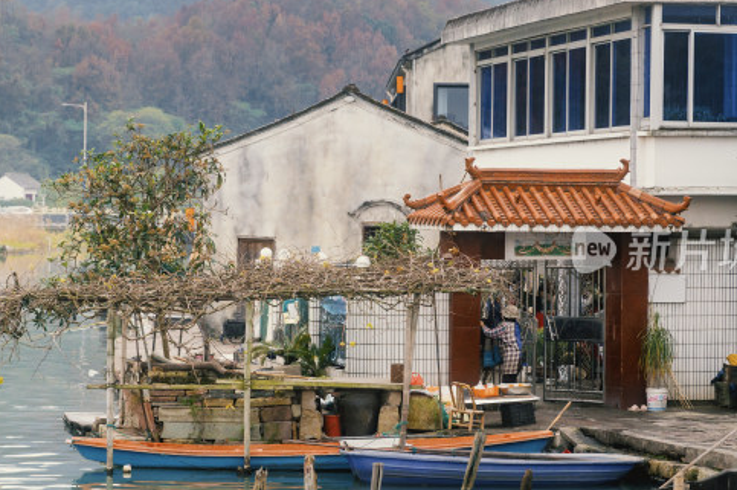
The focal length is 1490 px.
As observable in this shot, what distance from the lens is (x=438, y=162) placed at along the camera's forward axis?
35.5 meters

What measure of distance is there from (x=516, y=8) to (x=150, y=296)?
11226 millimetres

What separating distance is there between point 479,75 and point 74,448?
12.4 meters

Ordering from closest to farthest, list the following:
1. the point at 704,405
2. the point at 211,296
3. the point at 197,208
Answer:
the point at 211,296
the point at 704,405
the point at 197,208

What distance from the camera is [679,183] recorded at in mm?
25084

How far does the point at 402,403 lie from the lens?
2155 centimetres

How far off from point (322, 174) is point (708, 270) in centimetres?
1306

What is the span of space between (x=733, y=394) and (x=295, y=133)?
14.9 m

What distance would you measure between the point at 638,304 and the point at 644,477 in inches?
164

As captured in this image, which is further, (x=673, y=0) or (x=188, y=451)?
(x=673, y=0)

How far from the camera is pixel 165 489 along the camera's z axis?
2035 cm

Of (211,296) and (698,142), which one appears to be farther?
(698,142)

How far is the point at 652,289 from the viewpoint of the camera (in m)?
24.2

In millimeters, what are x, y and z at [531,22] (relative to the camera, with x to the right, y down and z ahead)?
(3023, -4131, 27825)

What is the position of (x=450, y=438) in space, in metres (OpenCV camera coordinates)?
(1.17, 2.76, 21.30)

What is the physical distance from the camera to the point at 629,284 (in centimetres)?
2397

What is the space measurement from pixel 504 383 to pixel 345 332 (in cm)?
270

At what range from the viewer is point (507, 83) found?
29340 mm

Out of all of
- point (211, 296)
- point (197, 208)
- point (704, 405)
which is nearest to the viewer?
point (211, 296)

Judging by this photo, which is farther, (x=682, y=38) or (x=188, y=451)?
(x=682, y=38)

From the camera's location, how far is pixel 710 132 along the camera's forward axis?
25142 millimetres

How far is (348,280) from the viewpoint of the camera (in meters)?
20.6

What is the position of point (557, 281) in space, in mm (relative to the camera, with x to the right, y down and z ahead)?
(3389, 657, 26920)
